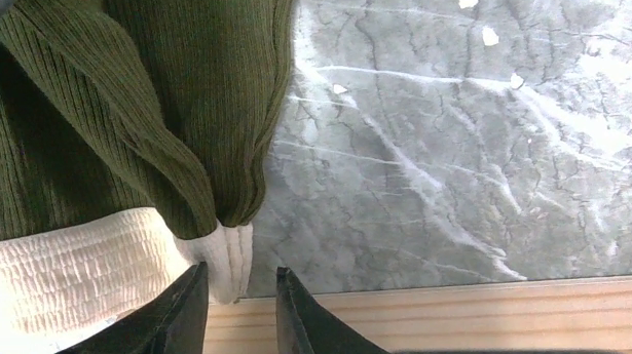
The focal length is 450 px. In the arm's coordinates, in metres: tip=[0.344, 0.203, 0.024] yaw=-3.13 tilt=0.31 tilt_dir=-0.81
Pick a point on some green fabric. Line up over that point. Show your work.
Green fabric: at (105, 113)
Spot straight below the gripper: (245, 257)
Error right in the image ~ -0.034 m
Error up in the image ~ 0.055 m
Image right, in the arm's axes = (cos(yaw), sin(yaw)) = (cos(-3.13), sin(-3.13)) = (-1.000, -0.012)
Image up, in the arm's axes = (-sin(yaw), cos(yaw)) = (0.012, -1.000)
Move = error right * image right + error up * image up = -0.034 * (-1.000, -0.012) + 0.055 * (0.012, -1.000) = (0.035, -0.055) m
Goal = tip + move = (0.344, 0.203) + (0.035, -0.055) = (0.379, 0.148) m
Length of the move = sqrt(0.035**2 + (-0.055)**2) = 0.065 m
Lined up before moving (within 0.02 m)? 0.065 >= 0.02, so no
